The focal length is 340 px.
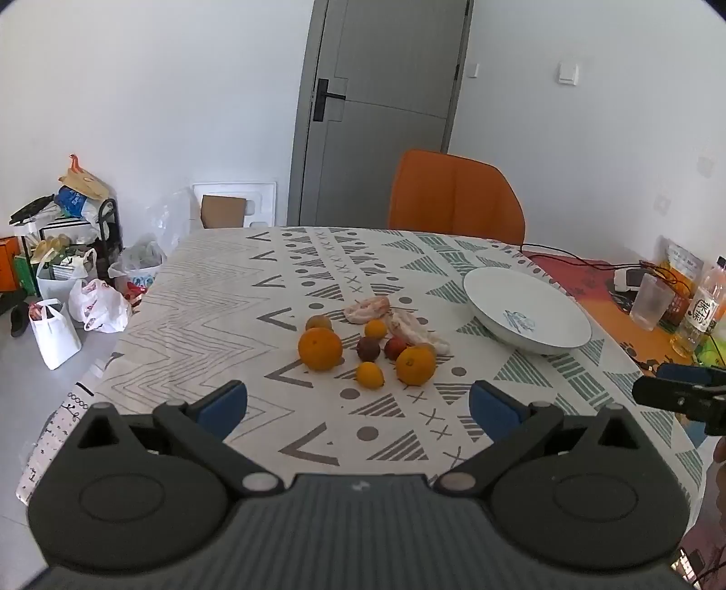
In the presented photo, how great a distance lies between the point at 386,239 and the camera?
2.085 ft

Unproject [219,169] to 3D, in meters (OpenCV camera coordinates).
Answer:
(-0.733, -0.701, 1.554)

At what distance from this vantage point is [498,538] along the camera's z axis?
0.04 metres

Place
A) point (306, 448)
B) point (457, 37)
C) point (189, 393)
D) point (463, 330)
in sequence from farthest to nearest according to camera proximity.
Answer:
point (457, 37) → point (463, 330) → point (189, 393) → point (306, 448)

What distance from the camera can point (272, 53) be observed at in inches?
50.93

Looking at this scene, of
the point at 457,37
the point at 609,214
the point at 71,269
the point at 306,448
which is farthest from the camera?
the point at 457,37

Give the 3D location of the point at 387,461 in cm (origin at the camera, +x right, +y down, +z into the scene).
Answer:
(2.1, 12.4, 24.5)

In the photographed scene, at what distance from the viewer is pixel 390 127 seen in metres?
1.66

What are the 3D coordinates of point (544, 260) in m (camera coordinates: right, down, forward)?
(0.449, -0.104, 0.732)

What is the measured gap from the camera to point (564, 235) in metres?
1.07

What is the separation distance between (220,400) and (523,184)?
4.855ft

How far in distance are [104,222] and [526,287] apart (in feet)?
5.99

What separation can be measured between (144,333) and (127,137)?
1.64 meters

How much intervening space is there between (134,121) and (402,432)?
1872 millimetres

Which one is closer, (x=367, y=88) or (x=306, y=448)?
(x=306, y=448)

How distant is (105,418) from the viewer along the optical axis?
0.236 feet

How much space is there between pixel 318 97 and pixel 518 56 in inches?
39.96

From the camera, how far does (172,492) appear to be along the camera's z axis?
50mm

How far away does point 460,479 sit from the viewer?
0.06m

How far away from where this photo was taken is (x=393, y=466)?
0.24 meters

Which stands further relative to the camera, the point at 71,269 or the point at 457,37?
the point at 457,37

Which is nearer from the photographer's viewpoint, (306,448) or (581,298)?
(306,448)

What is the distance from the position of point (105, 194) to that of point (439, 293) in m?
1.75
